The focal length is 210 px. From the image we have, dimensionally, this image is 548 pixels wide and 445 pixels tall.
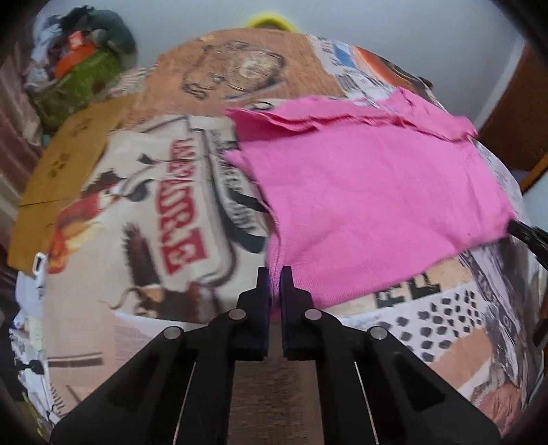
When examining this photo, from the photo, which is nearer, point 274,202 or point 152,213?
point 274,202

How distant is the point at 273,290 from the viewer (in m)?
0.11

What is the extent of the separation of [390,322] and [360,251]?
53 millimetres

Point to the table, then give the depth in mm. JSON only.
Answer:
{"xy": [144, 212], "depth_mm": 164}

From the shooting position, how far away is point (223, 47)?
1.167 ft

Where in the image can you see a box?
(65,164)

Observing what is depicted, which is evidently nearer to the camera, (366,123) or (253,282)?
(253,282)

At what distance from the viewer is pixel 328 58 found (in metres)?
0.38

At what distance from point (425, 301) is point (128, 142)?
1.337 feet

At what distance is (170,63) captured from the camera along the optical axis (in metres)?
0.36

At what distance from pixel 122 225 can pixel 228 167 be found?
11.4 centimetres

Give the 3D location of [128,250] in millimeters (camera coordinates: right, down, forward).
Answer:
(-125, 25, 147)

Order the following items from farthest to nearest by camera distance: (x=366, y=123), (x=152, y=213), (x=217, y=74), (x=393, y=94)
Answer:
(x=217, y=74) > (x=393, y=94) > (x=366, y=123) > (x=152, y=213)

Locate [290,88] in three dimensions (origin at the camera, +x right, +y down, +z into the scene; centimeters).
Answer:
(2.8, -23.1, 31.5)

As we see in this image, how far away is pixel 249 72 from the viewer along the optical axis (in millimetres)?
351

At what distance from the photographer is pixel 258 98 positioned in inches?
12.83

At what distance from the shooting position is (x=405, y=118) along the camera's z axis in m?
0.21

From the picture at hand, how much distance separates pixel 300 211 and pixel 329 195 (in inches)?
0.96

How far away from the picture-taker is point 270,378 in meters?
0.10
